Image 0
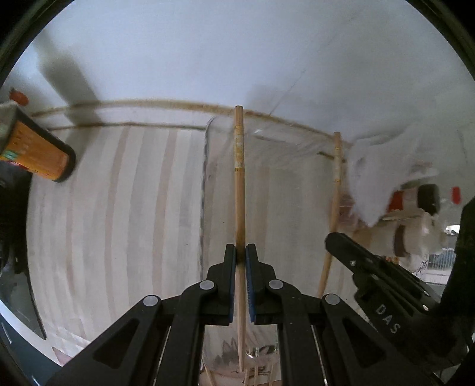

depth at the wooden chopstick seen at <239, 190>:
13.4 cm.
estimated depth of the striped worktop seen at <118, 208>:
22.6 cm.
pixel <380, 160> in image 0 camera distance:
19.1 cm.
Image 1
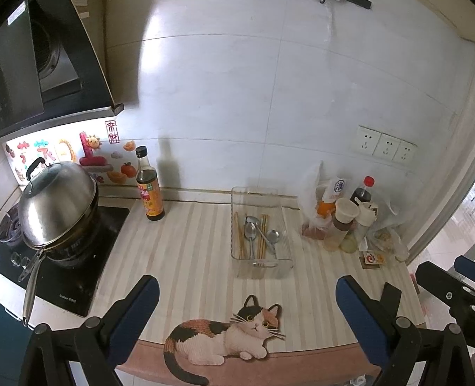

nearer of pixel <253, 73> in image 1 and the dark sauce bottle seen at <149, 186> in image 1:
Pixel <253, 73> in image 1.
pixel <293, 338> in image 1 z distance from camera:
40.4 cm.
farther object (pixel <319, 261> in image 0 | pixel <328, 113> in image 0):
Pixel <319, 261> in image 0.
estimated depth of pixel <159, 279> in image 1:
50.1 cm.
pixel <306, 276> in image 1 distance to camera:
54.2 cm.
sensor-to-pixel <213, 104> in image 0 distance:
22.4 cm.
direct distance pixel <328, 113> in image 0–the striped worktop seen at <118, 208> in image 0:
32.9 cm.
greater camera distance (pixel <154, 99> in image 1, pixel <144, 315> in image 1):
Pixel <154, 99> in image 1.
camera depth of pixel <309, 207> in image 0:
30.0 cm.
